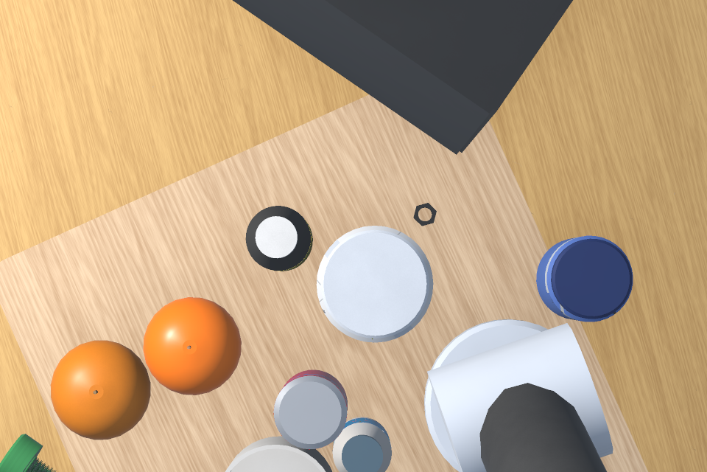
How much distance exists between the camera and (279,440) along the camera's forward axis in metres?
1.952

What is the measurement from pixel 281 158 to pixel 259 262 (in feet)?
0.444

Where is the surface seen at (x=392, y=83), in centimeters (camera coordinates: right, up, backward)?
(2.7, 10.3, -176.6)

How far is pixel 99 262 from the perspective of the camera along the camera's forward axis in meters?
2.009

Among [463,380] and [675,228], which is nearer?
[463,380]

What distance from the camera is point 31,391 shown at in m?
2.009

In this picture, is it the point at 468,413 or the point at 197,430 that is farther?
the point at 197,430

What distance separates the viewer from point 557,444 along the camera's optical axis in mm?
1721

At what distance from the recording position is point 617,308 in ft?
6.148

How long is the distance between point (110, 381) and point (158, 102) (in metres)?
0.226

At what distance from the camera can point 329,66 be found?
2006 mm

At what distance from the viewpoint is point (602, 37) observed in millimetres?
2013

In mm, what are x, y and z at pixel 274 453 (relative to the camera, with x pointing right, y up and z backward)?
(-61, -168, -2002)

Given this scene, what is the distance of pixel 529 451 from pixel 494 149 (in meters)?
0.357

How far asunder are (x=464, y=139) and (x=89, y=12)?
35.7cm

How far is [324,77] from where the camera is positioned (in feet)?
6.603

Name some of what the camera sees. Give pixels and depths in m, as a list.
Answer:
- bottle (279,238): 1.860 m
- jar (585,279): 1.873 m
